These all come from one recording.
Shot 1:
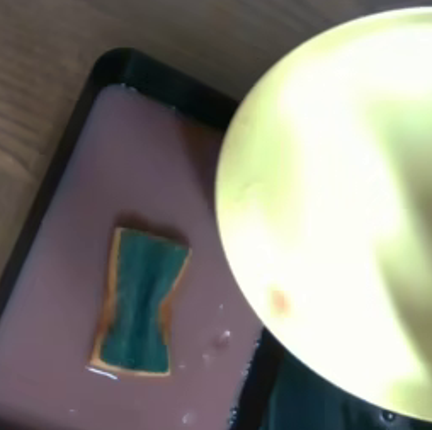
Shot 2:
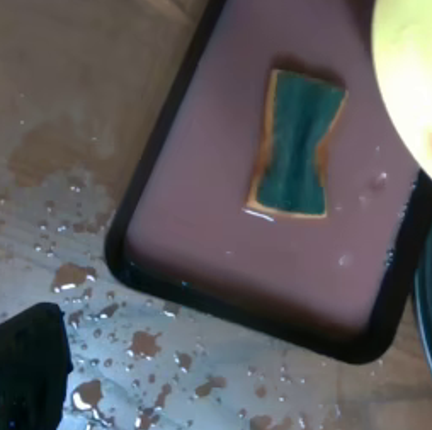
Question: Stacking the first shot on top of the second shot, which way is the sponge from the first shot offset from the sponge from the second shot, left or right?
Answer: left

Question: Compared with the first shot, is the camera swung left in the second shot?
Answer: yes

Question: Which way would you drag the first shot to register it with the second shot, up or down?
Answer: up

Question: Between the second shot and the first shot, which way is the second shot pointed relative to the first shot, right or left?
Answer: left

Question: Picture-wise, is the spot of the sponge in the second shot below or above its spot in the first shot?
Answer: above

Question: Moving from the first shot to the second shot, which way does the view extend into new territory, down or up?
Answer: down

